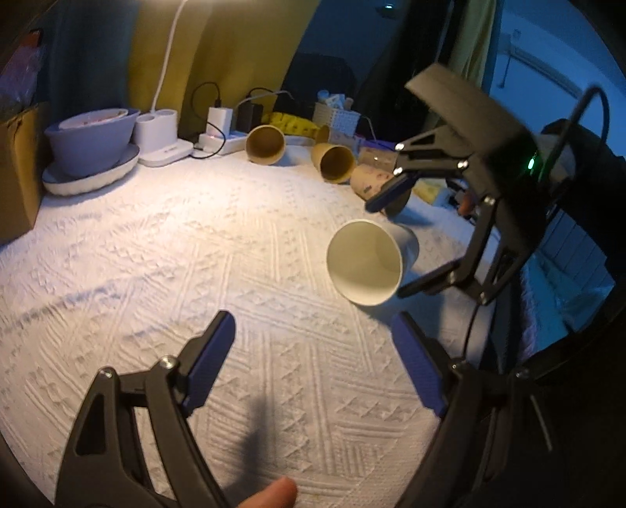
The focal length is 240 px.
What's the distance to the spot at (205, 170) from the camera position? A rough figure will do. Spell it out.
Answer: Thirty-three centimetres
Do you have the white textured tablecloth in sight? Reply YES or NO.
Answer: YES
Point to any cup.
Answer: (366, 262)
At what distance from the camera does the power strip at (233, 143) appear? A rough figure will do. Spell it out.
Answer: Forty centimetres
